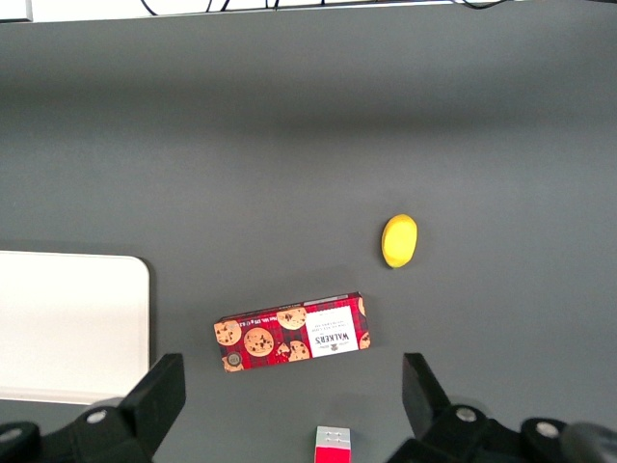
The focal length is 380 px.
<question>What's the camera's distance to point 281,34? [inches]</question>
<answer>23 in.</answer>
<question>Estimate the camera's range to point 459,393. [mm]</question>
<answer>611 mm.</answer>
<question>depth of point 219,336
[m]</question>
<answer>0.59 m.</answer>
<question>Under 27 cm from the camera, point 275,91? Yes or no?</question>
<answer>No.</answer>
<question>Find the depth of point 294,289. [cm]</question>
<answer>61 cm.</answer>
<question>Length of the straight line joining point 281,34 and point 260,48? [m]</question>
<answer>0.04 m.</answer>
